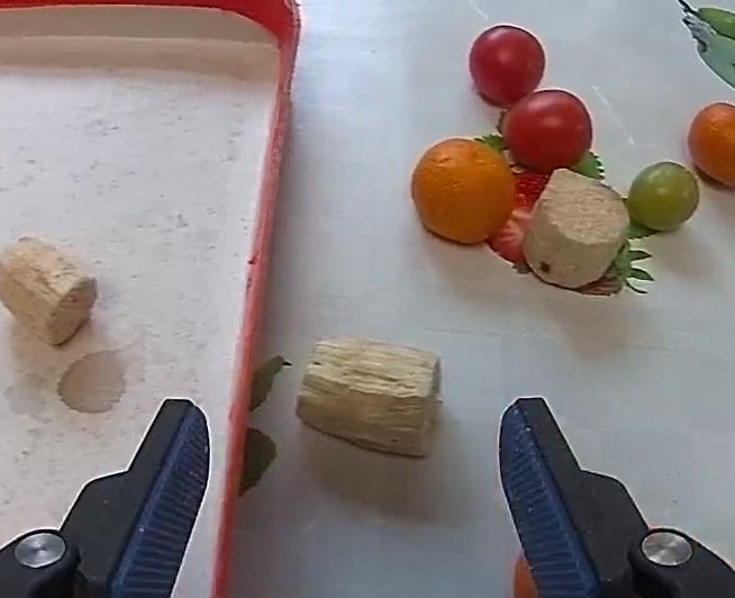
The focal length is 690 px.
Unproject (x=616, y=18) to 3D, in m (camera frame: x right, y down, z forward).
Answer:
(0.134, -0.146, 0.330)

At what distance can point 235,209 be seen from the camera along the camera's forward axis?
23.0 cm

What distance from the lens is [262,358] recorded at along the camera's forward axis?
0.667 ft

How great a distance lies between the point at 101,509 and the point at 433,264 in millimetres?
158

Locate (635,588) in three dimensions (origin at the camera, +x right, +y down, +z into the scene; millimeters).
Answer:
(34, 37, 77)

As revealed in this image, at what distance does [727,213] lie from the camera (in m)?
0.259

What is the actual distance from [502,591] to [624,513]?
96 millimetres

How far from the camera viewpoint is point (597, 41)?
31.5 cm

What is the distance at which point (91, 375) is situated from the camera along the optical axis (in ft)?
0.623

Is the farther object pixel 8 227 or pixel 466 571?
pixel 8 227

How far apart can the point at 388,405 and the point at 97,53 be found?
0.201 metres

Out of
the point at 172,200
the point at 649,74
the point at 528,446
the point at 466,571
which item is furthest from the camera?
the point at 649,74

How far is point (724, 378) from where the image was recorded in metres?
0.215

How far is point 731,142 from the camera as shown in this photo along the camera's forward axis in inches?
9.71

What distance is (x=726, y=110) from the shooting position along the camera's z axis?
0.252 m

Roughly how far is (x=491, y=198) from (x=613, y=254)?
4.4 cm

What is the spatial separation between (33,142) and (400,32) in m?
0.168

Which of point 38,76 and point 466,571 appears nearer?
point 466,571

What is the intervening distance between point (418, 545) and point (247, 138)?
156 millimetres

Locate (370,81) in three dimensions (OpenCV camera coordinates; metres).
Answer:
(0.001, -0.090, 0.277)

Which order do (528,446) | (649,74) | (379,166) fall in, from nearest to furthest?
1. (528,446)
2. (379,166)
3. (649,74)

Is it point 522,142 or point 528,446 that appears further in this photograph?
point 522,142

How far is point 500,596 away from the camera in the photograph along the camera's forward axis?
0.171 meters
